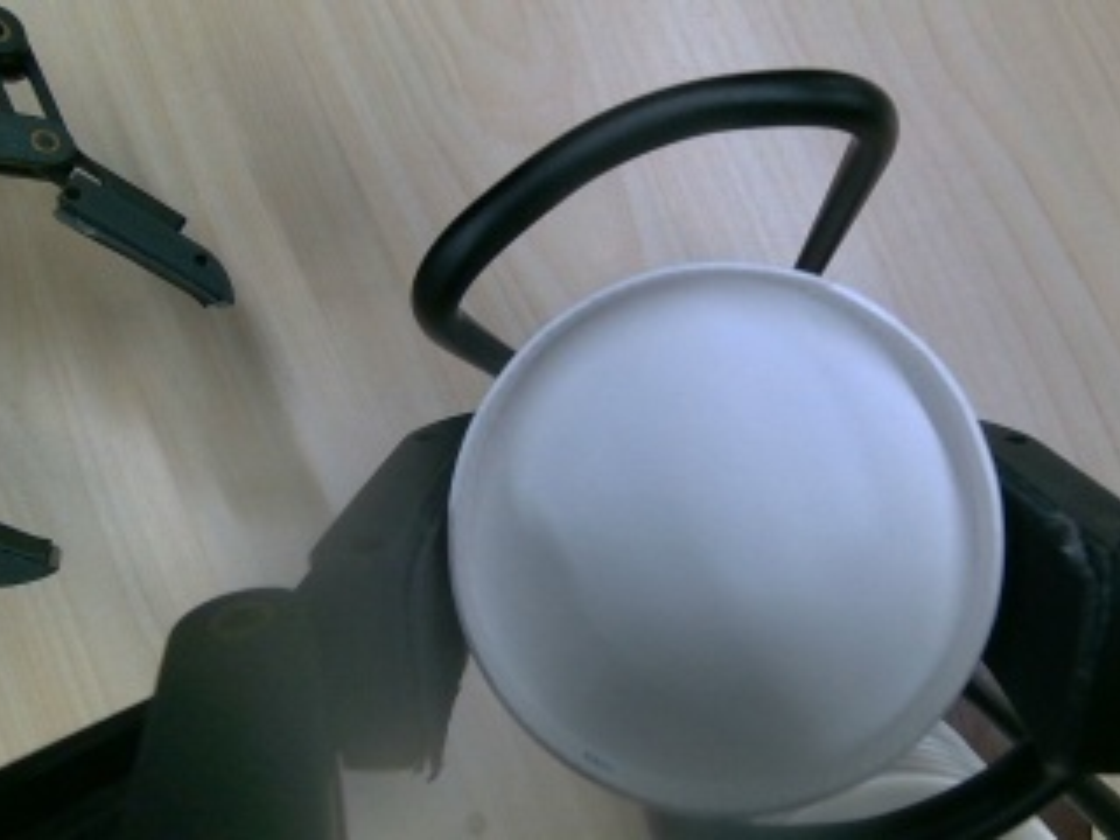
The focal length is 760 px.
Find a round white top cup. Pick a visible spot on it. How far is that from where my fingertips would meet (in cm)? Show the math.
Where the fingertips would meet: at (702, 463), depth ≈ 11.2 cm
Round white top cup: at (729, 540), depth ≈ 7.7 cm
Forward = object depth - fingertip depth = 7.7 - 11.2 = -3.5 cm
Right of the fingertips ≈ 0.0 cm
Down from the fingertips ≈ 0.6 cm
Straight-line distance = √(forward² + right² + down²) = √((-3.5)² + 0.0² + 0.6²) = 3.6 cm
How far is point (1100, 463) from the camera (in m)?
0.210
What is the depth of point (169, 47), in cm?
22.9
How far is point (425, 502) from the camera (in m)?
0.079
